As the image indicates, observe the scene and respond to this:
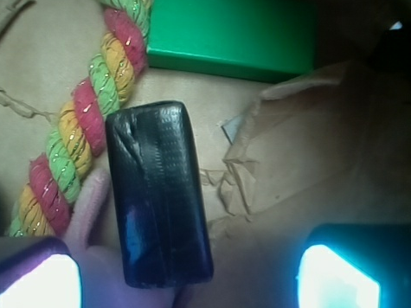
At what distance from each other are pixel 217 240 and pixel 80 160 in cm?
5.9

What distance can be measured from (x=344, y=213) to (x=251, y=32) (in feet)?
0.27

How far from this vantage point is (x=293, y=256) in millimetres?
117

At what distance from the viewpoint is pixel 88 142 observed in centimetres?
9.2

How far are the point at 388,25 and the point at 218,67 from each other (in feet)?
0.26

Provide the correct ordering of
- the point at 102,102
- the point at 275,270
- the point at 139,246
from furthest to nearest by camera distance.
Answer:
the point at 275,270 > the point at 102,102 > the point at 139,246

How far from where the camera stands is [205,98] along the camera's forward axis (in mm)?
114

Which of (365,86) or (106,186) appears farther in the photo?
(365,86)

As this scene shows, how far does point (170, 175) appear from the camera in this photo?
6.9 centimetres

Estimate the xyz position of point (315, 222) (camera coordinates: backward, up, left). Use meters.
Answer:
(-0.119, -0.028, -0.045)

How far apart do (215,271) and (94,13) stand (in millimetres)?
110

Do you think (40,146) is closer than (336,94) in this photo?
Yes

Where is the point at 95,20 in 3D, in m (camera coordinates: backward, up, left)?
(-0.105, 0.052, 0.042)

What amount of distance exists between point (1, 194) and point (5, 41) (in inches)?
2.24

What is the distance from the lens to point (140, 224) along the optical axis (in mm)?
68

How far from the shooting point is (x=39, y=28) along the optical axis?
0.327 feet

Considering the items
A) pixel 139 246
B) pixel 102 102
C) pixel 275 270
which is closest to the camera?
pixel 139 246

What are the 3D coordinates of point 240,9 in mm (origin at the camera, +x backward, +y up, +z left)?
(-106, 53, -13)

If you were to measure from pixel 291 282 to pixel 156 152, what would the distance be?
3.33 inches

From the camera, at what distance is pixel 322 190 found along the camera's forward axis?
12.1cm

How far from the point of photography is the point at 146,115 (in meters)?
0.07

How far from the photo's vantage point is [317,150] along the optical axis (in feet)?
0.40
